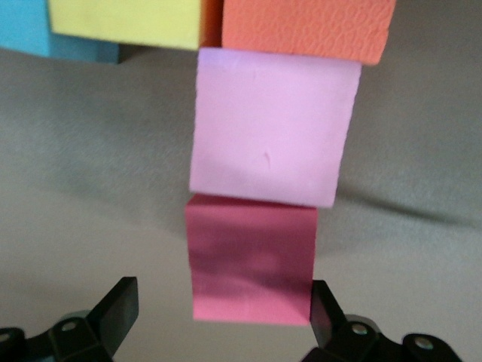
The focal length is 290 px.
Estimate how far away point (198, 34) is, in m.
0.11
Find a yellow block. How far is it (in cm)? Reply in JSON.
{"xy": [184, 24], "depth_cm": 10.8}
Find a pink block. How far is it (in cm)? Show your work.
Location: (273, 112)
Edges: (195, 118), (345, 135)
Apparent size = sqrt((345 - 195)**2 + (135 - 118)**2) = 151 px
Physical size ~ 6.1 cm
Distance = focal length * physical size / apparent size = 290 * 6.1 / 151 = 11.7 cm
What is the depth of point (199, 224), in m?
0.13
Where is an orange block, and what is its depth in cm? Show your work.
Location: (345, 29)
Edges: (223, 32), (387, 32)
Apparent size = 387 - 223 = 164 px
Physical size ~ 5.8 cm
Distance = focal length * physical size / apparent size = 290 * 5.8 / 164 = 10.3 cm
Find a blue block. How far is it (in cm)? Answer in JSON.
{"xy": [25, 33], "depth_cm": 11.6}
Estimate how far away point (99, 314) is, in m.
0.12
